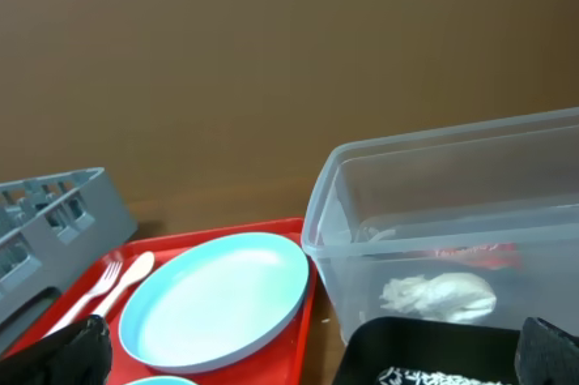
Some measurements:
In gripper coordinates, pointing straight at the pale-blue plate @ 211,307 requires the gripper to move down.
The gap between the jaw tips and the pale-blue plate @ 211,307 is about 33.8 cm.
